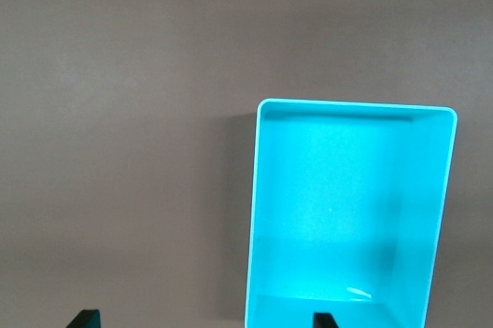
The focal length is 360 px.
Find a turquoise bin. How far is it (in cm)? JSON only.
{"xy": [350, 184], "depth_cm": 54.7}
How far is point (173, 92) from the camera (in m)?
0.541
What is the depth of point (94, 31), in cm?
53.2
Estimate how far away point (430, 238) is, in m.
0.474
